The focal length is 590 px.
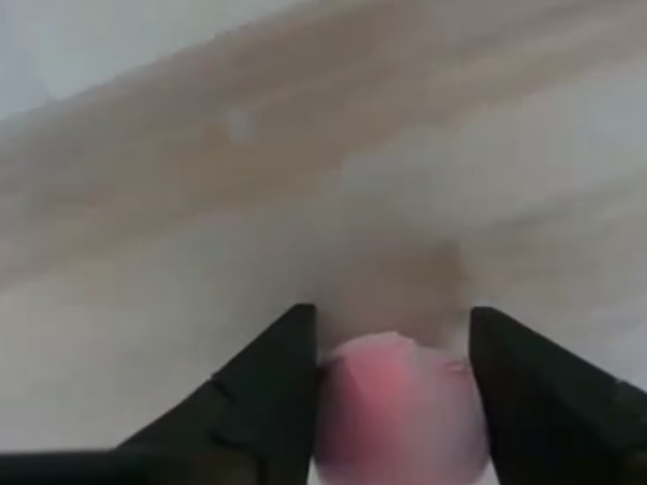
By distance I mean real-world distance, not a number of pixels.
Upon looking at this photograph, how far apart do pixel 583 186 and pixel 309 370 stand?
6.1 centimetres

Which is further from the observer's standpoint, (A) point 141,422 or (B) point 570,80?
(A) point 141,422

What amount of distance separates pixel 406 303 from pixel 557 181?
0.118 ft

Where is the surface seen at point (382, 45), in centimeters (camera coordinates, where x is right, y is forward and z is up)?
(1.0, 9.6, 3.2)

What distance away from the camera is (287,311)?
10.4 cm

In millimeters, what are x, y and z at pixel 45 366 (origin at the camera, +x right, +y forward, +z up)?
(-53, 115, -24)

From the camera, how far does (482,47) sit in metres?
0.10

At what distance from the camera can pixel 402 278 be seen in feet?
0.36

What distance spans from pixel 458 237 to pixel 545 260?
18 mm

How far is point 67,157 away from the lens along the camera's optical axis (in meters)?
0.10

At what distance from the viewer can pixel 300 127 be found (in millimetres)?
100

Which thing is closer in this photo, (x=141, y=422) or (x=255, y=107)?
(x=255, y=107)

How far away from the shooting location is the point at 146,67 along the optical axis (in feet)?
0.32

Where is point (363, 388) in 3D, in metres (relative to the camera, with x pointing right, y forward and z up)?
(0.006, 0.091, -0.023)

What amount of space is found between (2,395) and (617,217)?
123 mm

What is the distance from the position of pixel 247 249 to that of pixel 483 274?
0.147 feet

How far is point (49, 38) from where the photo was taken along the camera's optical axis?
94 mm

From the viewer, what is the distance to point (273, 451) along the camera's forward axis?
66 mm

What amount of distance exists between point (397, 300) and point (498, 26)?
0.171ft

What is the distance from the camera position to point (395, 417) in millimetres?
89
